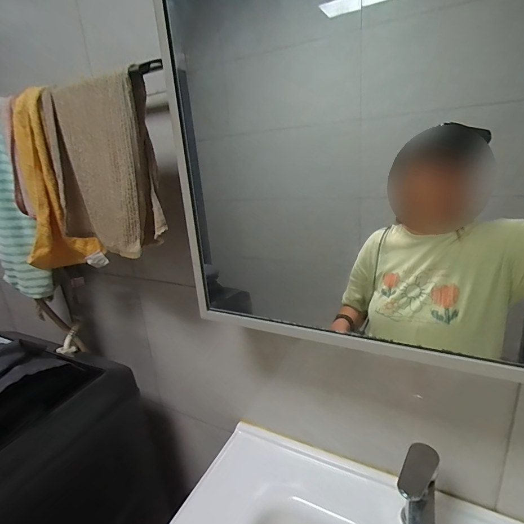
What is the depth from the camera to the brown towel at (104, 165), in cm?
47.6
